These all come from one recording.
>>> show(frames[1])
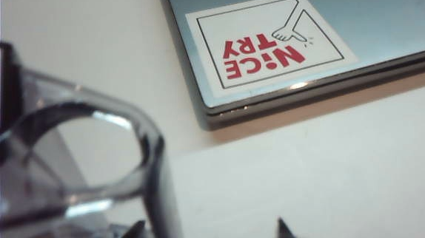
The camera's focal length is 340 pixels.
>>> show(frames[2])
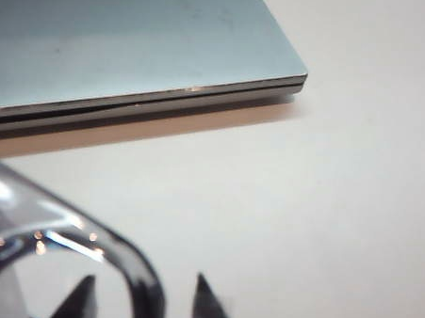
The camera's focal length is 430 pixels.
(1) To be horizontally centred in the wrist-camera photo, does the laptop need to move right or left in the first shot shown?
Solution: left
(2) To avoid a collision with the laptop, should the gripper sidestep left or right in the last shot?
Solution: right
